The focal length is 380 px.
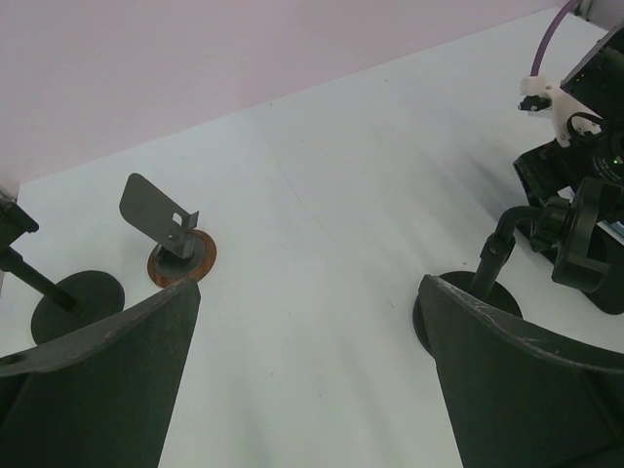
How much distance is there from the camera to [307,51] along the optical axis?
65.7 centimetres

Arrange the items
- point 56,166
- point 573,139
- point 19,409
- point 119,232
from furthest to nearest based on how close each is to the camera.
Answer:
point 56,166 → point 119,232 → point 573,139 → point 19,409

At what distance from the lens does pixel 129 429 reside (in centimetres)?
9.4

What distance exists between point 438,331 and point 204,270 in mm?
404

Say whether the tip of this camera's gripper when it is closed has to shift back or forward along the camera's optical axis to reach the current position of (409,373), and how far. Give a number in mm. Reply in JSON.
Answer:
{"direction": "forward", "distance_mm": 238}

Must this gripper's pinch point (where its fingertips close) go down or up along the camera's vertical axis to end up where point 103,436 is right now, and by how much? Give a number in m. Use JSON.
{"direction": "down", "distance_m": 0.026}

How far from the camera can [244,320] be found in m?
0.45

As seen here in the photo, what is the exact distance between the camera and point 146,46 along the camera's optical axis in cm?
56.3

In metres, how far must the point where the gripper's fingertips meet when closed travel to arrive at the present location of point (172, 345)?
0.06

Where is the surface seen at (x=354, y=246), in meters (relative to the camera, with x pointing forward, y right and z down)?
(0.491, 0.050, 0.012)

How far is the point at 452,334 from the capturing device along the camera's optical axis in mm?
118

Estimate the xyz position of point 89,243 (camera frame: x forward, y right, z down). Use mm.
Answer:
(553, -331, 9)

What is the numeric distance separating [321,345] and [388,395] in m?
0.09

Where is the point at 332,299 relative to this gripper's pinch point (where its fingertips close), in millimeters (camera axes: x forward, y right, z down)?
(299, 23, 56)

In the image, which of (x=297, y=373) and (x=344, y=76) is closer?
(x=297, y=373)

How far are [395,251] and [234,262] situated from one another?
208 millimetres

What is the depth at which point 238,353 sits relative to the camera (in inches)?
16.69

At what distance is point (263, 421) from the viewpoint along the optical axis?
37.8 cm

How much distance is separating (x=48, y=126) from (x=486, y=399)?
0.71 m

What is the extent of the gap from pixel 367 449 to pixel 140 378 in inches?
12.31

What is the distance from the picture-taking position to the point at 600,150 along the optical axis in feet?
1.12

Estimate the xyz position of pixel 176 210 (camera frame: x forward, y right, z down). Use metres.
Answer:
(0.468, -0.170, -0.033)

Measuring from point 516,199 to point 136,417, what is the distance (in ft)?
1.71

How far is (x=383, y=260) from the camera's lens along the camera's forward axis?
18.58 inches

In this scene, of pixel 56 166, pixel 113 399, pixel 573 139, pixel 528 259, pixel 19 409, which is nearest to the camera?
pixel 19 409

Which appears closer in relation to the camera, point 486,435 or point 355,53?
point 486,435

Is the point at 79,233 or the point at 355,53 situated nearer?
the point at 79,233
